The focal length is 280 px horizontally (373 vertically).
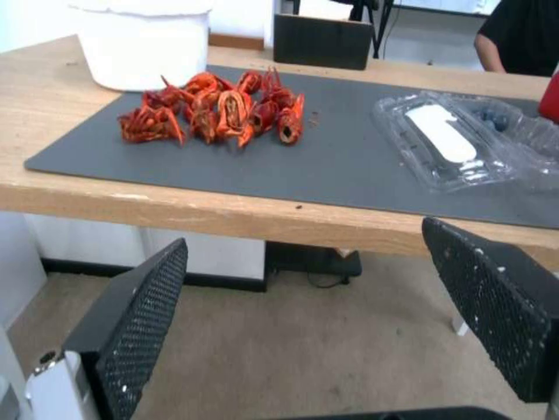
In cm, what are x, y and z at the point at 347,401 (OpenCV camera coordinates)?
(21.9, 46.1, 96.0)

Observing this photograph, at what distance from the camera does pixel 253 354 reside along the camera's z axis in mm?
1046

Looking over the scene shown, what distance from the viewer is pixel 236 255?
121.0 cm

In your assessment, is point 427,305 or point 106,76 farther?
point 427,305

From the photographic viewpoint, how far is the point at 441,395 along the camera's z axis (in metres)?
1.012

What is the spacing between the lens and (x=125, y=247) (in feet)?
3.823

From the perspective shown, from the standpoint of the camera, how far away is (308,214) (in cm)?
25.2

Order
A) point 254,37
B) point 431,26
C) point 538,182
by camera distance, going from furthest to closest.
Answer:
point 431,26, point 254,37, point 538,182

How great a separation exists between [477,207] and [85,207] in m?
0.368

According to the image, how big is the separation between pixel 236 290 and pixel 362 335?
54.8 centimetres

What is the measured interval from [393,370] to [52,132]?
1.117 meters

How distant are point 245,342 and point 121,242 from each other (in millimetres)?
593

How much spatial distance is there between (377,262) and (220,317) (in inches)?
31.96

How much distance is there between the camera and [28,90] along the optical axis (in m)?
0.410

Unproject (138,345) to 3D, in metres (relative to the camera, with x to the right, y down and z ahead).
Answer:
(-0.042, 0.028, 0.083)

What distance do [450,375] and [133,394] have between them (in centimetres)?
126.5

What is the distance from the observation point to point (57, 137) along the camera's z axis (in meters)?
0.313

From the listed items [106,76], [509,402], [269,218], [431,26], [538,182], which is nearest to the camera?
[269,218]

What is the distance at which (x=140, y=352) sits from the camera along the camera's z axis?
84 mm

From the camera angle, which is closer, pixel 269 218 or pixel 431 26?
pixel 269 218

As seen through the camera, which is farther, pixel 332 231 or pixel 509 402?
pixel 509 402

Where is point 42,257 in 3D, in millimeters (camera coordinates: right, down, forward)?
(-1032, 124, 1201)

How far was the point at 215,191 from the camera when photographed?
263 mm
